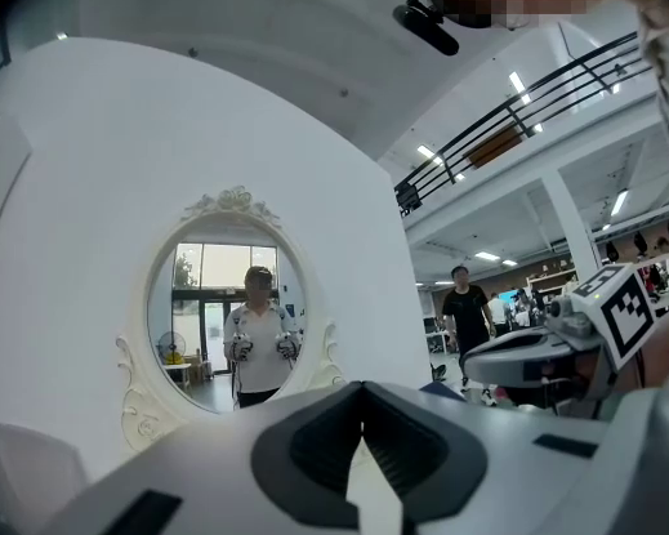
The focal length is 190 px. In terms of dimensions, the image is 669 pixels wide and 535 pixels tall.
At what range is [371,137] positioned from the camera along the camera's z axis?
3.150 meters

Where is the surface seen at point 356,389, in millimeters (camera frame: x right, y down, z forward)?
(11, 65, 92)

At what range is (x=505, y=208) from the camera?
197.5 cm

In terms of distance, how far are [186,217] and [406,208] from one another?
315.6 centimetres

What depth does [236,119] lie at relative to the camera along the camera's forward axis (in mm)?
641

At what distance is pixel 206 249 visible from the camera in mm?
534

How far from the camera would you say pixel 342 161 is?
0.897 metres

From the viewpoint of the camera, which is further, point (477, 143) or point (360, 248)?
point (477, 143)

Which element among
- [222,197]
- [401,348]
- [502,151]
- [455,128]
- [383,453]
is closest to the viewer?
[383,453]

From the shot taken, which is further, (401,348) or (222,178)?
(401,348)

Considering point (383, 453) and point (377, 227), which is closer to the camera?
point (383, 453)

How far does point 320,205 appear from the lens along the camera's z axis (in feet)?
2.399

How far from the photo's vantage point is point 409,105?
2.495 meters

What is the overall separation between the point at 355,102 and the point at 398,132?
36.12 inches

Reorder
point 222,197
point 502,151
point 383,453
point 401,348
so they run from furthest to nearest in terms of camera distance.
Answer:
point 502,151, point 401,348, point 222,197, point 383,453

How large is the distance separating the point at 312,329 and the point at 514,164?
2.674 m

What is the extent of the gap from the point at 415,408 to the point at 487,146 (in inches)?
127.75

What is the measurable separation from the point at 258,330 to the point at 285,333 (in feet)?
0.265

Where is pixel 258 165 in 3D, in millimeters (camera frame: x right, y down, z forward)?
(-270, -357, 637)

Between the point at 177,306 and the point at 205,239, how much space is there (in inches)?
8.12

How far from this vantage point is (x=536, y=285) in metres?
3.553

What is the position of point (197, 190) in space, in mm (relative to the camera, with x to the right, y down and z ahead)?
(-406, -232, 512)

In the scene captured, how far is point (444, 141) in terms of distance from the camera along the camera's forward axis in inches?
115.62
